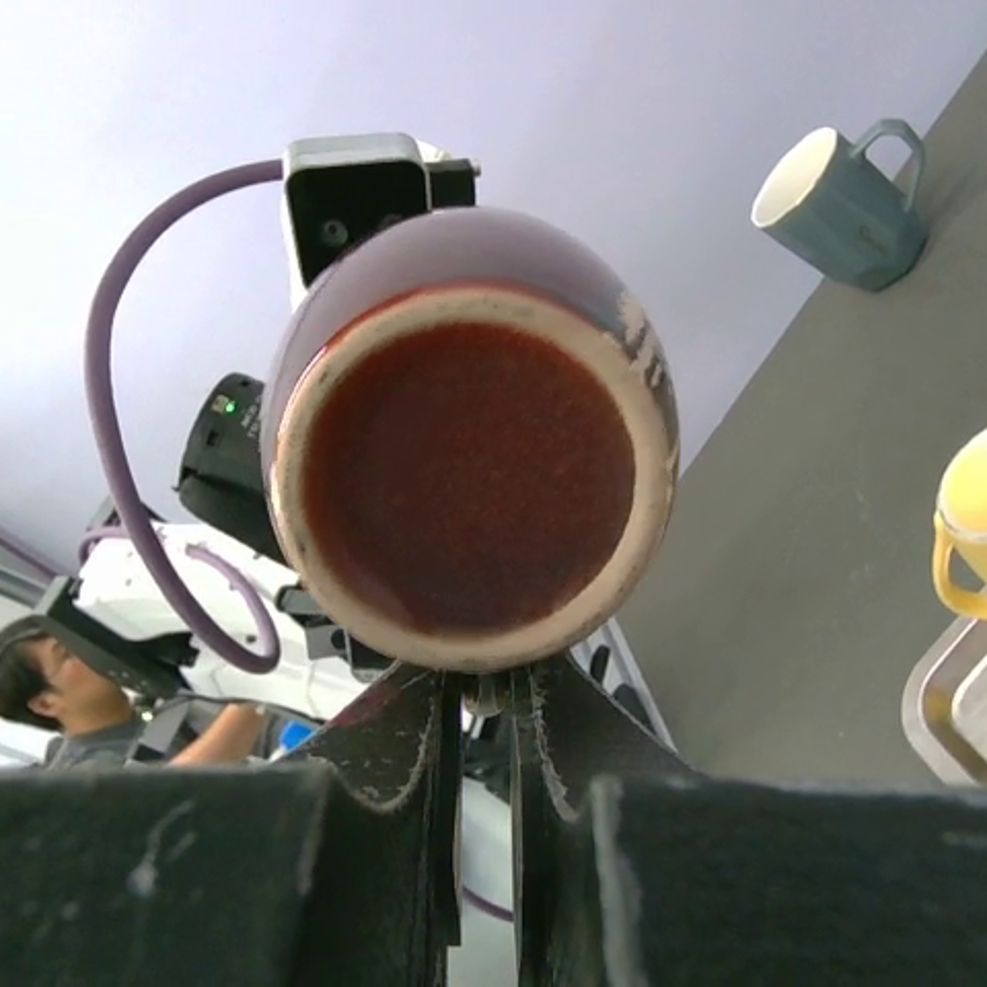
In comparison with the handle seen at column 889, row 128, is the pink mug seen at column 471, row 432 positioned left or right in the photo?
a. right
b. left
b
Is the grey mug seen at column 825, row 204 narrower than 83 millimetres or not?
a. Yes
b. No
b
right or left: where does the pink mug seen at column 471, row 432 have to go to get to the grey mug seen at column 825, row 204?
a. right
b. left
a
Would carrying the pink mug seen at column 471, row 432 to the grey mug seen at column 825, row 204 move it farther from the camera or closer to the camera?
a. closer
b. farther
b
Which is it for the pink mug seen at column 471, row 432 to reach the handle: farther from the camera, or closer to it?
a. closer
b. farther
b
